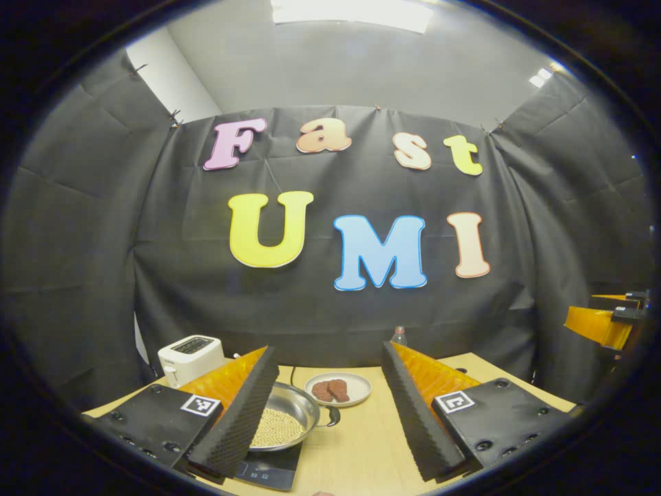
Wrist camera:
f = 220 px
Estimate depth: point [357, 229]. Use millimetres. 893 millimetres or so.
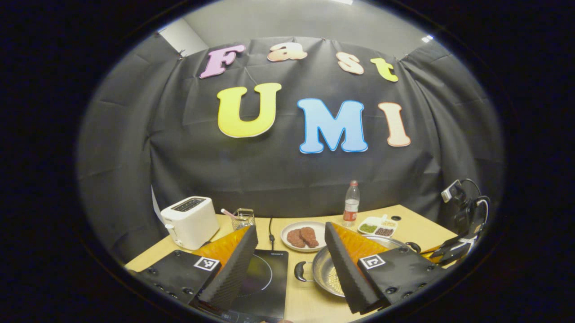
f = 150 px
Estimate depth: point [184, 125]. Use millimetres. 661 millimetres or so.
